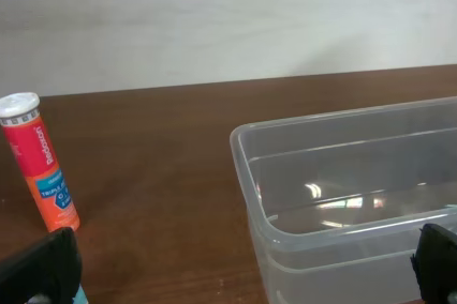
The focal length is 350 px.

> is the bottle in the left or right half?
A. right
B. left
B
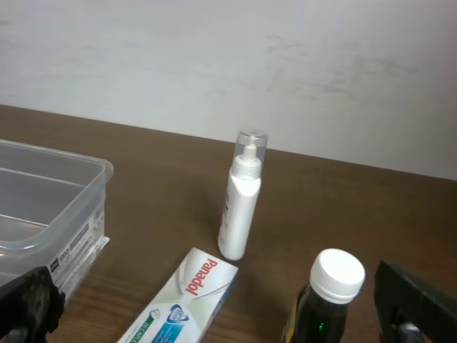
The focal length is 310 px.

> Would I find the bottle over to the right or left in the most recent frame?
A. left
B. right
B
